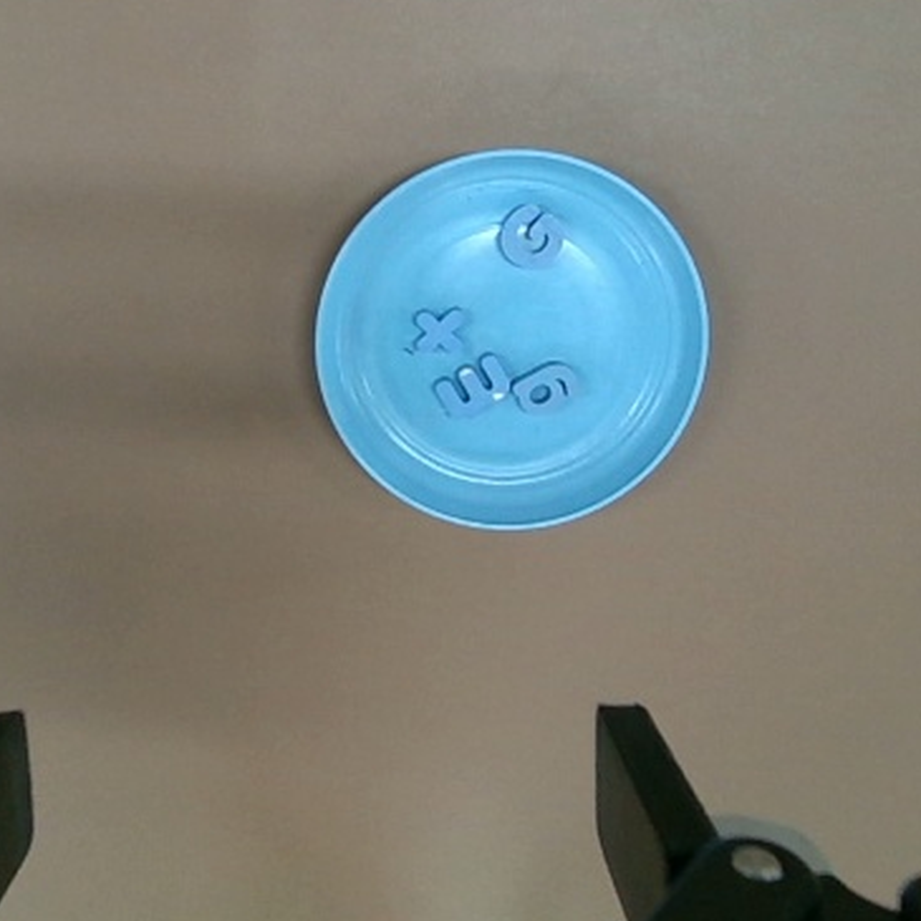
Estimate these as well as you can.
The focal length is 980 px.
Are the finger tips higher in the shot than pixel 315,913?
yes
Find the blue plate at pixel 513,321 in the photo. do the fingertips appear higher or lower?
lower
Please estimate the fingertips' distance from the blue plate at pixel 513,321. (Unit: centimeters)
36.8 centimeters
